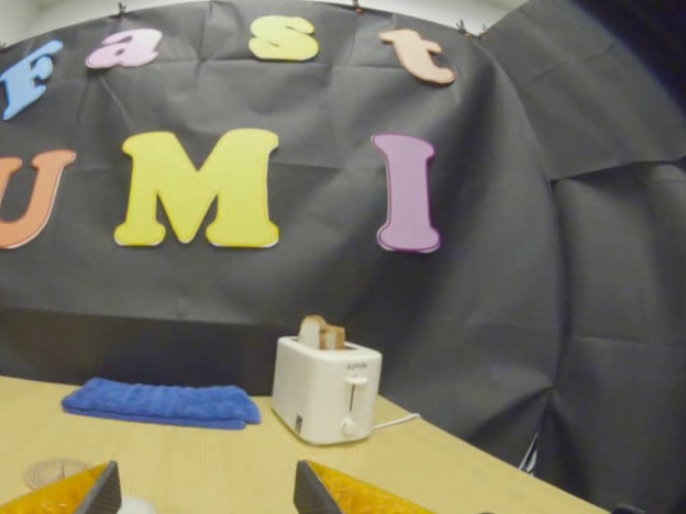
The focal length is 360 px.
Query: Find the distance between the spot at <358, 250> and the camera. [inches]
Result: 31.4 in
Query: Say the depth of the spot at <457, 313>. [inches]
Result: 32.9 in
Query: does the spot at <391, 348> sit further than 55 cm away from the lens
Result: yes
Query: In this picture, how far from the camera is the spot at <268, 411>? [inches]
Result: 25.3 in
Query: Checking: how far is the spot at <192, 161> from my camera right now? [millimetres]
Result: 756 mm
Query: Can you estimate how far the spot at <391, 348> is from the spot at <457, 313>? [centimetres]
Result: 19.1 cm
